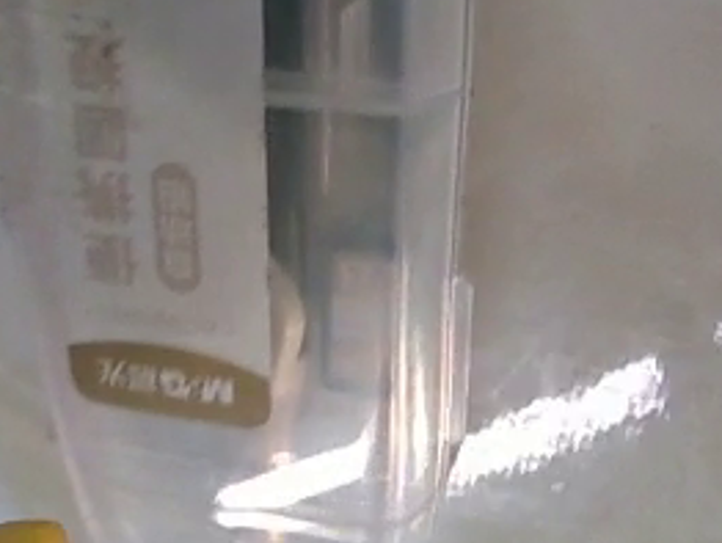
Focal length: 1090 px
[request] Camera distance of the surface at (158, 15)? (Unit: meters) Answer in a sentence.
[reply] From the viewpoint of this photo, the surface at (158, 15) is 0.096 metres away.
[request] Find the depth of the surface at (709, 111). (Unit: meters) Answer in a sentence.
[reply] From the viewpoint of this photo, the surface at (709, 111) is 0.103 metres away.
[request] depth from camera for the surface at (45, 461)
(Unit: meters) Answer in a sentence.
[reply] Measured from the camera, the surface at (45, 461) is 0.146 metres away.
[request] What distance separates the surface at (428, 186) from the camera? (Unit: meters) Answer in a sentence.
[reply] The range from the camera to the surface at (428, 186) is 0.105 metres.
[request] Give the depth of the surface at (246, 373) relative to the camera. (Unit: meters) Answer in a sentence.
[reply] The camera is separated from the surface at (246, 373) by 0.111 metres.
